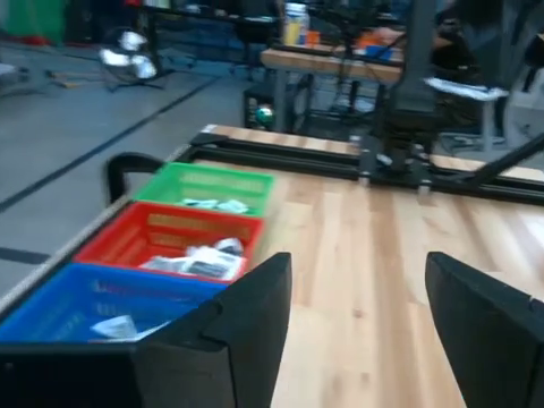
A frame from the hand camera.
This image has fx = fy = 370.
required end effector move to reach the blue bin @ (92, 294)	23 cm to the left, then 13 cm down, then 19 cm forward
